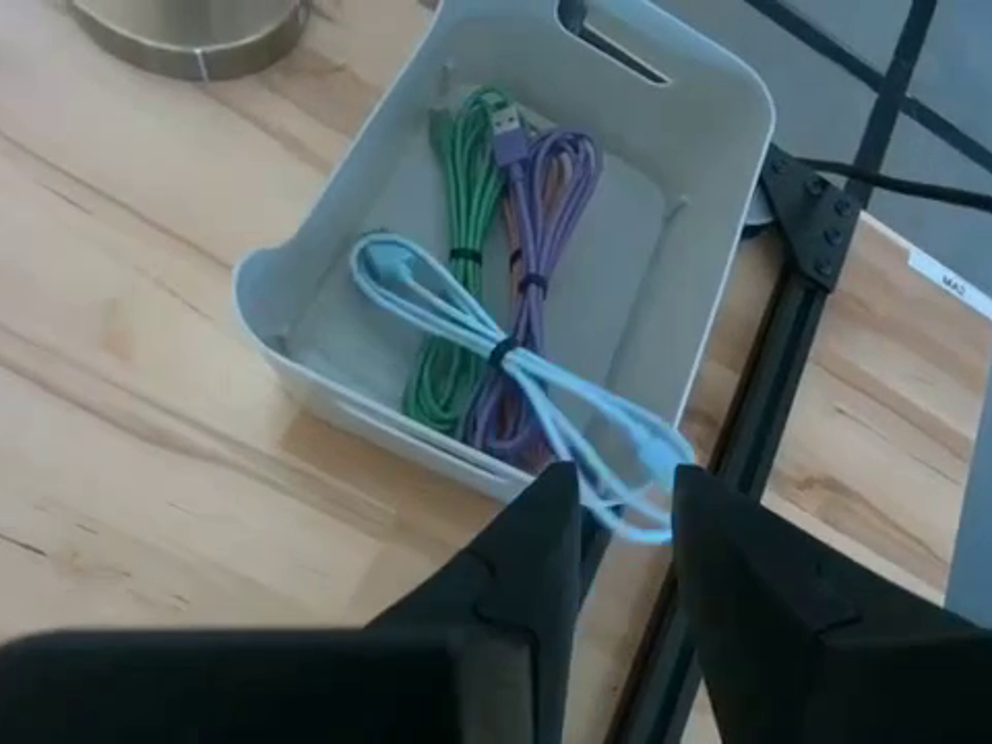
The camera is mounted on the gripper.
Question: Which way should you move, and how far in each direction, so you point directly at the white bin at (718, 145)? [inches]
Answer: 2.2 inches to the right and 1.9 inches up.

